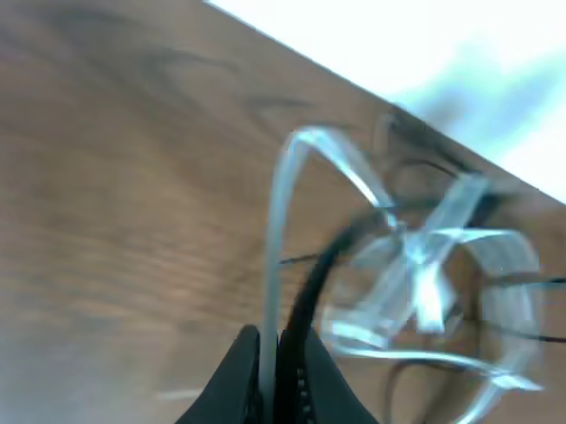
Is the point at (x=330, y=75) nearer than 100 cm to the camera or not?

yes

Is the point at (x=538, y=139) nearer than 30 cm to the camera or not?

no

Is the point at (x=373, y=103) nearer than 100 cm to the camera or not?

yes

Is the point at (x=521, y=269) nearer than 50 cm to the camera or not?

no

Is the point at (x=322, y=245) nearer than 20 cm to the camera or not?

no

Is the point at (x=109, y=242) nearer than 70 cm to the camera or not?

yes

